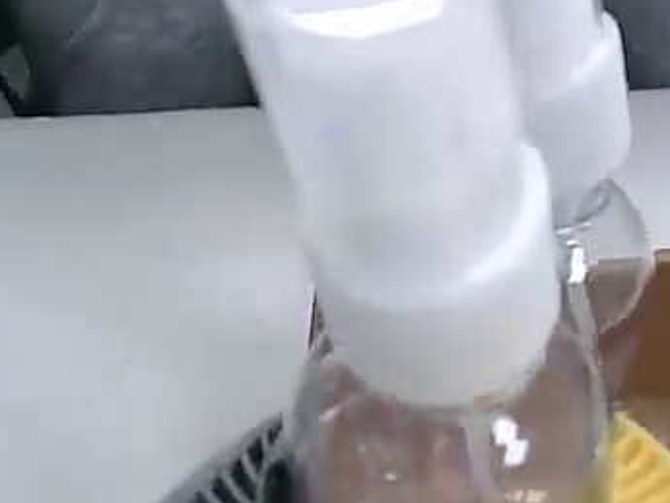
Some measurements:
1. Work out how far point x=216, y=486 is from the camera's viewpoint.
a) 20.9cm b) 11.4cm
b
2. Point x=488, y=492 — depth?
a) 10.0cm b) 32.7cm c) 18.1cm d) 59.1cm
a
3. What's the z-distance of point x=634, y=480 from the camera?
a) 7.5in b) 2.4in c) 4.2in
c
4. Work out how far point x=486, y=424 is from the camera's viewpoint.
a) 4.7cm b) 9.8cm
b
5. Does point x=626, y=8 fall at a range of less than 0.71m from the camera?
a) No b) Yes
b
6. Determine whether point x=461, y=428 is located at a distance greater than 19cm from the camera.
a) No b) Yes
a
